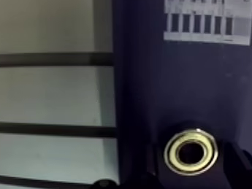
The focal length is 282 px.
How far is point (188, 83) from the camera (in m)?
0.162
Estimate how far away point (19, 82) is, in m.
0.171
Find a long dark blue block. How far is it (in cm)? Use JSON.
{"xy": [221, 81], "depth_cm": 16.1}
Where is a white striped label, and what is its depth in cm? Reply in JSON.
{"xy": [207, 16], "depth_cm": 14.3}
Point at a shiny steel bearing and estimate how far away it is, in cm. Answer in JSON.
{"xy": [175, 153], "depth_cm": 17.3}
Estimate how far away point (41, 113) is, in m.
0.180
